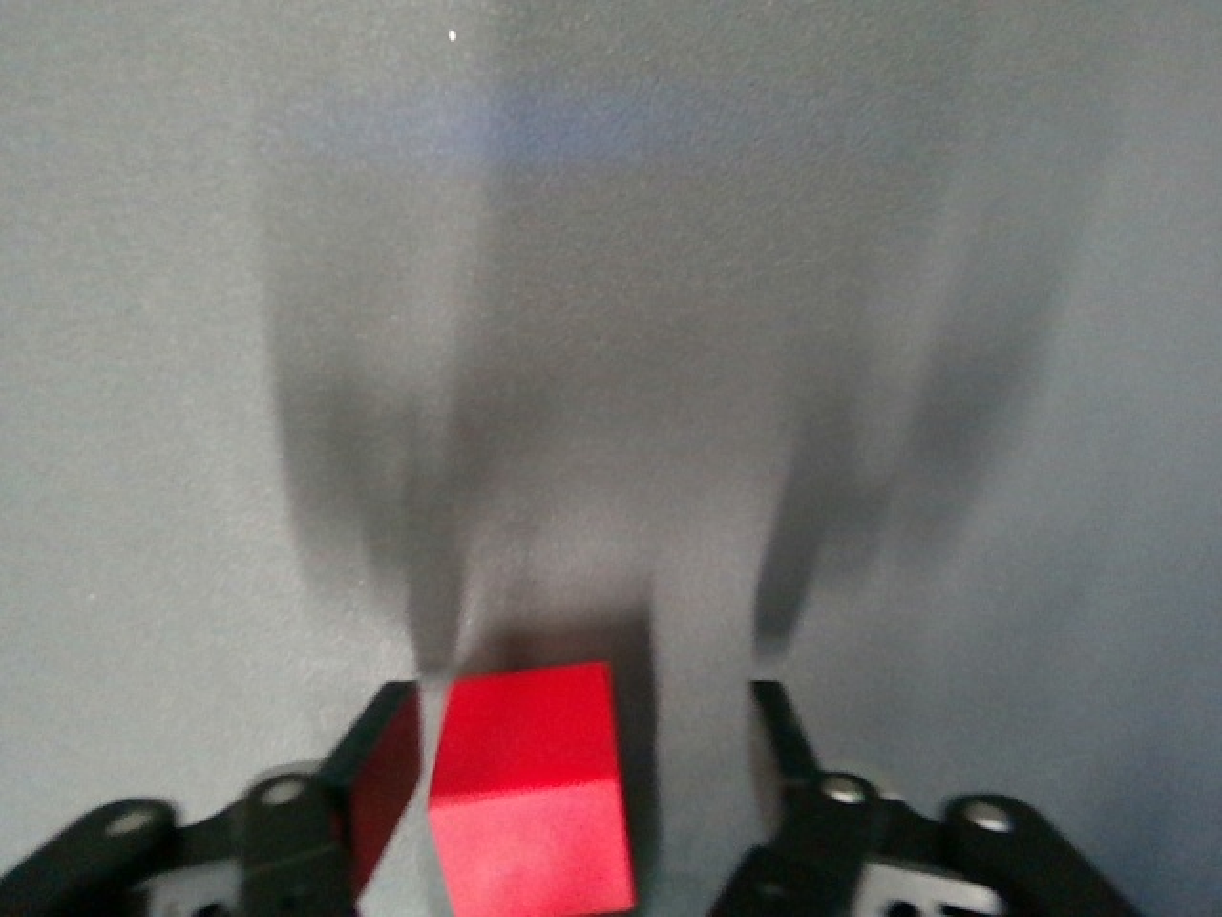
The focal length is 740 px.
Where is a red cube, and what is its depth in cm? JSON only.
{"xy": [531, 793], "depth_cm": 12.4}
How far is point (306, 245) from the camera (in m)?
0.12
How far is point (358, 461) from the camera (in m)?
0.14
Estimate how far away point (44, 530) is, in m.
0.14
